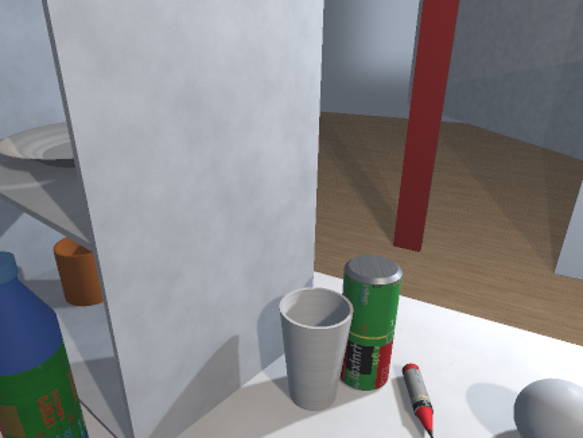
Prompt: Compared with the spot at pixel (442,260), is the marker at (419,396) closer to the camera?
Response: Yes.

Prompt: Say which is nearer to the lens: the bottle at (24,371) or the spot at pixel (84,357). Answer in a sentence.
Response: Pretty sure it's the bottle at (24,371).

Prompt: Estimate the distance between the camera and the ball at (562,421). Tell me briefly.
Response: Depth: 0.381 meters.

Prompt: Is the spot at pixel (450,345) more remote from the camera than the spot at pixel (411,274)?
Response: No.

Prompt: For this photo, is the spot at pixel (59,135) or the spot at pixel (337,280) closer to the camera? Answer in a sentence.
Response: That's the spot at pixel (59,135).

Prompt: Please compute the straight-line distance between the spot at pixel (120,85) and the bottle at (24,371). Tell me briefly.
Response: roughly 0.221 meters

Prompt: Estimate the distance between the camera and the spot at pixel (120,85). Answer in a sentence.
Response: I'd estimate 0.282 meters.

